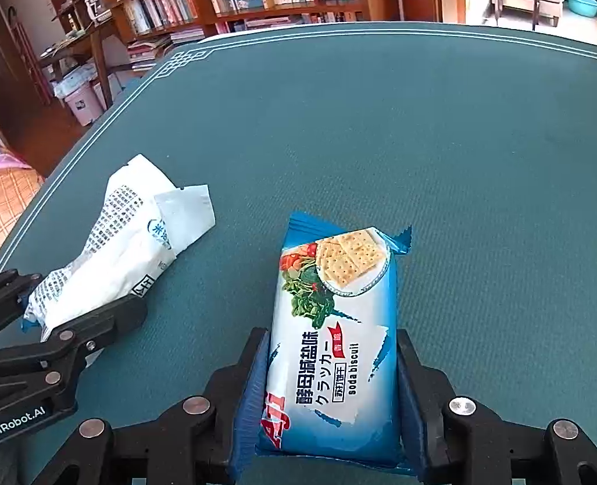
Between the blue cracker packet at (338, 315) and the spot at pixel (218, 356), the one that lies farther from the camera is the spot at pixel (218, 356).
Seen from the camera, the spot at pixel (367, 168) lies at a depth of 21.6 centimetres.
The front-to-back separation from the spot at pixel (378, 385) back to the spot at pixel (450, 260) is 6.6 centimetres.
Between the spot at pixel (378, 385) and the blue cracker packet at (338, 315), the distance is 2.6 centimetres.
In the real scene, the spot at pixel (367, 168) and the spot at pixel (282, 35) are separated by 28.8 centimetres, point to point.
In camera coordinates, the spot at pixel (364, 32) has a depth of 34.6 centimetres.
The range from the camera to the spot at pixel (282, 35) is 39.7 centimetres.
